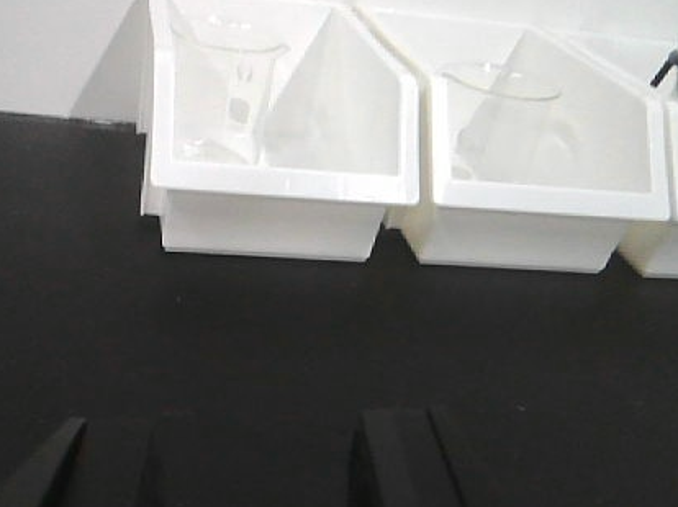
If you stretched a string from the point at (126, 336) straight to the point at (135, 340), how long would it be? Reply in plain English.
Straight-line distance, the point at (126, 336) to the point at (135, 340): 6 mm.

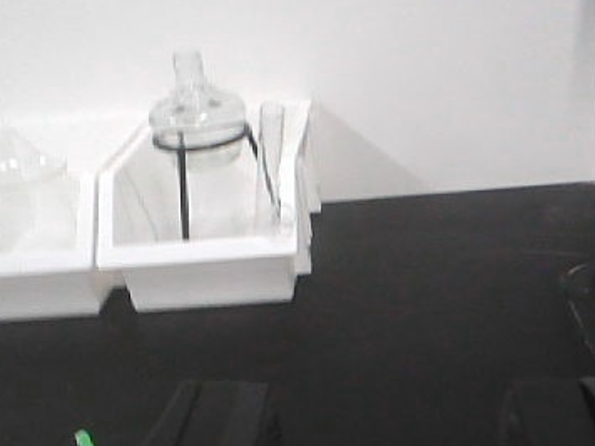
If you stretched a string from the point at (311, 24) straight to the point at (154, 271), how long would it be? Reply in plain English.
Straight-line distance, the point at (311, 24) to the point at (154, 271): 290 mm.

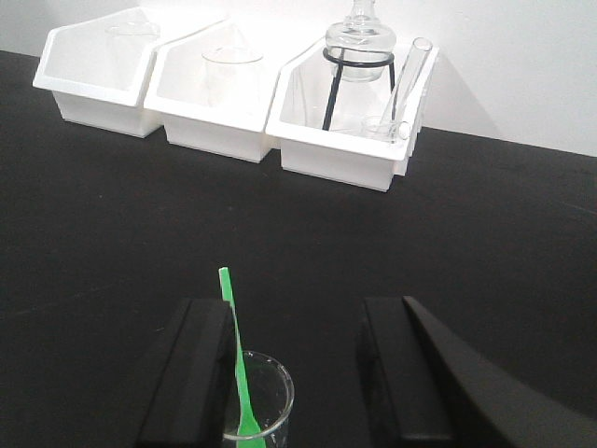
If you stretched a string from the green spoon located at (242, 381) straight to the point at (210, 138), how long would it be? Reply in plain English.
Straight-line distance, the green spoon located at (242, 381) to the point at (210, 138): 366 mm.

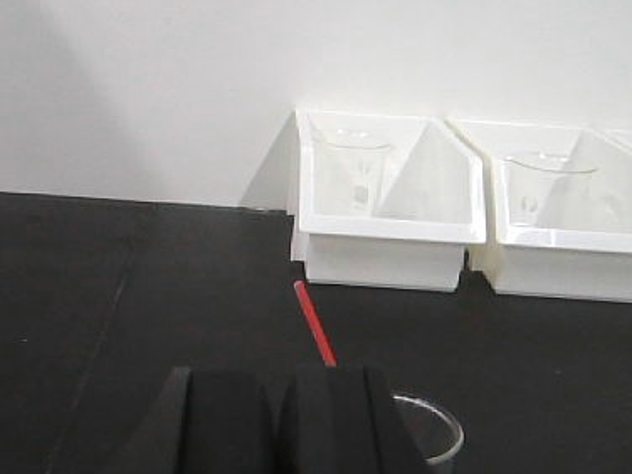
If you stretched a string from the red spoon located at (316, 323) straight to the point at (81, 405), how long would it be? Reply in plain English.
Straight-line distance, the red spoon located at (316, 323) to the point at (81, 405): 193 mm.

